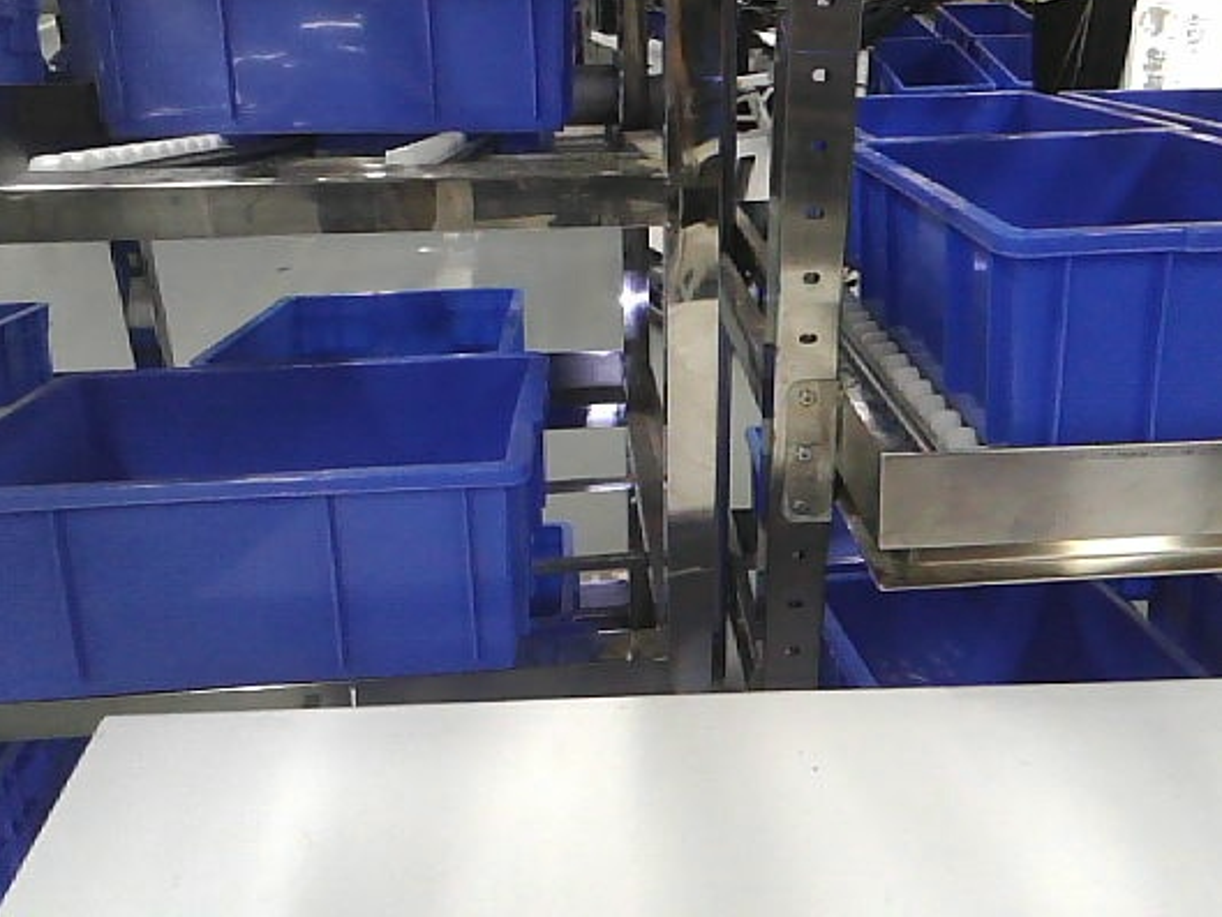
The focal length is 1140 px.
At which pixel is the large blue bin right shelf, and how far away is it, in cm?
(1112, 280), 74.8 cm
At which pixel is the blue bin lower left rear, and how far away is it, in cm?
(373, 324), 156.7 cm
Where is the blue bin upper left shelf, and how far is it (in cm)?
(276, 45), 111.1 cm
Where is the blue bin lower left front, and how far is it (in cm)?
(165, 527), 84.1 cm
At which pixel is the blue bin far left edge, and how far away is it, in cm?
(5, 343), 139.1 cm
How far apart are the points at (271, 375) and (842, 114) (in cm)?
67.5
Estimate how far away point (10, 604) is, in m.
0.852
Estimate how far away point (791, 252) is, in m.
0.818
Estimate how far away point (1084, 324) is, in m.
0.754
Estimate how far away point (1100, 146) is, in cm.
117.8
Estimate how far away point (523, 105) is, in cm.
113.5
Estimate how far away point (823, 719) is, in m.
0.781
